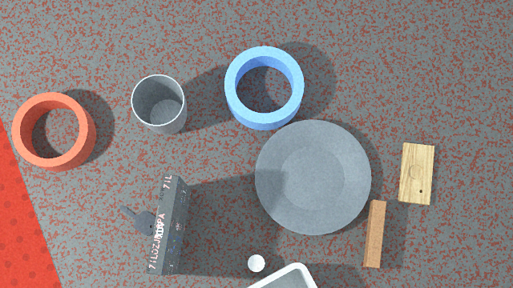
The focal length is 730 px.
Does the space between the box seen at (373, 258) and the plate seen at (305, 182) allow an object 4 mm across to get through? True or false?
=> True
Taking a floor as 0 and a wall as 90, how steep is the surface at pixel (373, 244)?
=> 1°
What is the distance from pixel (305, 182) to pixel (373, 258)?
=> 133 mm
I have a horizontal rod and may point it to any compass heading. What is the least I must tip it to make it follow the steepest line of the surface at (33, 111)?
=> 89°
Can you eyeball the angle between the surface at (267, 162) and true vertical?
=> 69°
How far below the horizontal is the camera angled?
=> 80°
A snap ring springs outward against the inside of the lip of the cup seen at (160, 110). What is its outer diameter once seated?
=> 61 mm
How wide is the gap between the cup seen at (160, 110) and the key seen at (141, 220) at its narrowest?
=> 103 mm
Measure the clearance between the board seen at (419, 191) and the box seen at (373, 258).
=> 20 mm
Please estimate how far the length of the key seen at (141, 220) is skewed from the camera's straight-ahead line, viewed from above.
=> 56°
